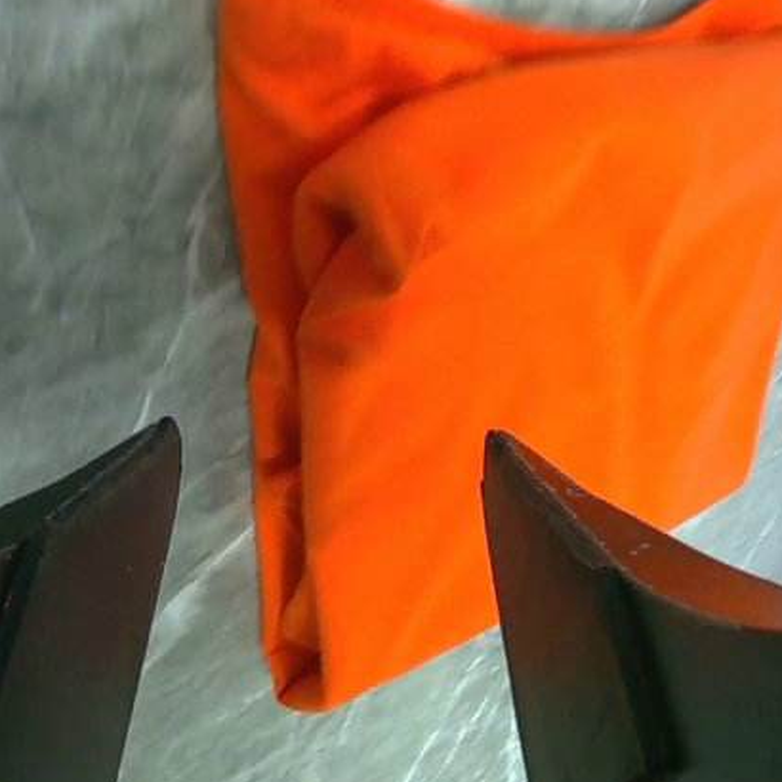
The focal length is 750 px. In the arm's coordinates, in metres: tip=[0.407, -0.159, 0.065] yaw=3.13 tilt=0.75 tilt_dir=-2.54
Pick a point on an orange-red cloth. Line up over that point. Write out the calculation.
Orange-red cloth: pixel (529, 231)
Going straight down, the gripper lands at: (212, 350)
Offset right in the picture ≈ 0.068 m
Offset up in the picture ≈ 0.028 m
Picture right, in the arm's axes = (cos(yaw), sin(yaw)) = (cos(3.13), sin(3.13)) = (-1.000, 0.012)
Picture up, in the arm's axes = (-sin(yaw), cos(yaw)) = (-0.012, -1.000)
Move = offset right × picture right + offset up × picture up = 0.068 × (-1.000, 0.012) + 0.028 × (-0.012, -1.000) = (-0.068, -0.027) m
Target = tip + move = (0.407, -0.159) + (-0.068, -0.027) = (0.339, -0.186) m
Distance to move = √((-0.068)² + (-0.027)²) = 0.073 m
Lined up to begin with (within 0.02 m)? 0.073 ≥ 0.02, so no
